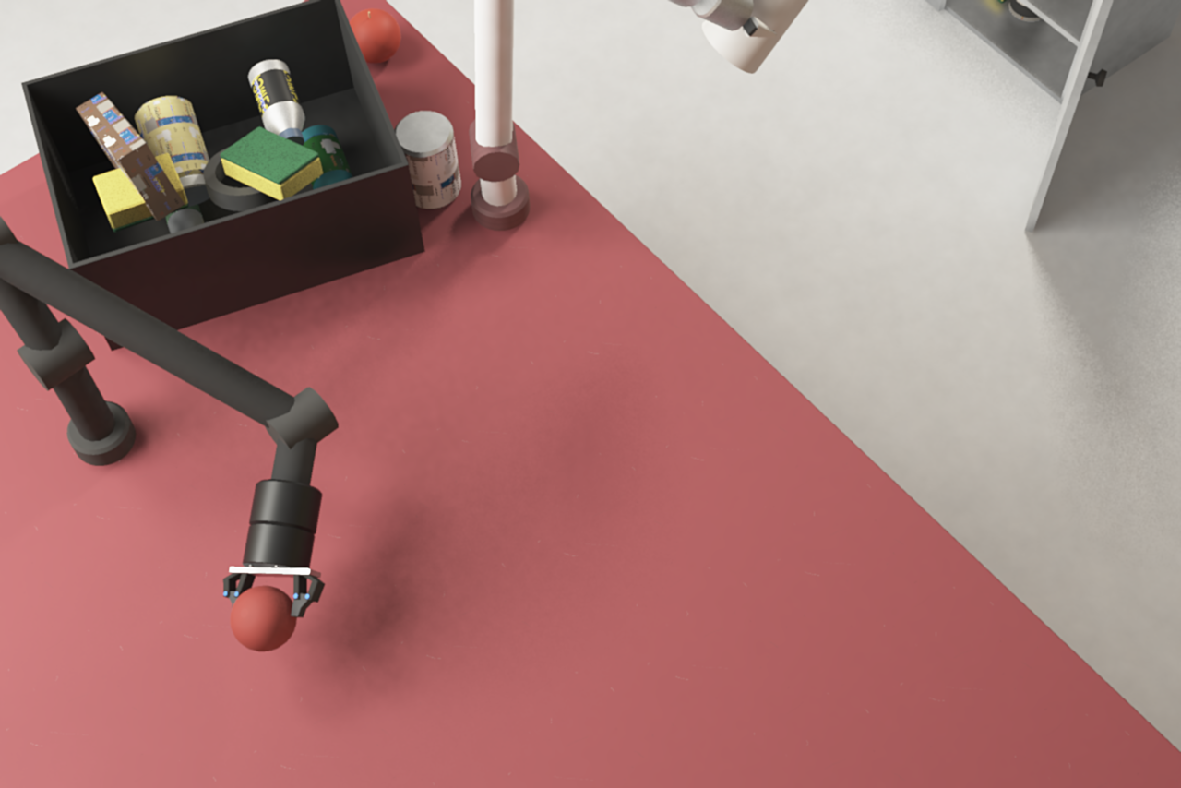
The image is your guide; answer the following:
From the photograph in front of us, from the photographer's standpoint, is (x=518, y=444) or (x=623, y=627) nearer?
(x=623, y=627)

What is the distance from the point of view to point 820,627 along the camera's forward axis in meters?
1.72

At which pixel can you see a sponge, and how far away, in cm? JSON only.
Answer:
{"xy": [271, 163], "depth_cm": 187.5}

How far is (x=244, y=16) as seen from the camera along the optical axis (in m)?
3.08

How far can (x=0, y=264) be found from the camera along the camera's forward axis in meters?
1.61

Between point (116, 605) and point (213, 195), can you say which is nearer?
point (116, 605)

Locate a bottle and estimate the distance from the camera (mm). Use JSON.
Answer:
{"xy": [278, 100], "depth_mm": 1943}

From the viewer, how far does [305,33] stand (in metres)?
2.03

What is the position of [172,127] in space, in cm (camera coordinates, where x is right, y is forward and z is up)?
(-50.9, 194.2, 32.4)

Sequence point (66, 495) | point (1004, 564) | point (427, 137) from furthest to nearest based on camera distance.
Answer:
point (1004, 564)
point (427, 137)
point (66, 495)

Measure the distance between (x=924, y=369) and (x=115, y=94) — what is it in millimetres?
1348

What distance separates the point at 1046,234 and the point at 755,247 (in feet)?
1.66

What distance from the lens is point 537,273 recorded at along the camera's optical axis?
1977mm

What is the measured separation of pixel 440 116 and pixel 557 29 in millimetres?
1136

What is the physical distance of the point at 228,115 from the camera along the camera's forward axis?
2099 millimetres

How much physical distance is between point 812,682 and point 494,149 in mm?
719

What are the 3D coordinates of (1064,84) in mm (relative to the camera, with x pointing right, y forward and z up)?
(869, 2921, 568)

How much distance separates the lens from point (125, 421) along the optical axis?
1.84 meters

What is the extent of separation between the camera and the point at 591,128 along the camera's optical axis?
2911mm
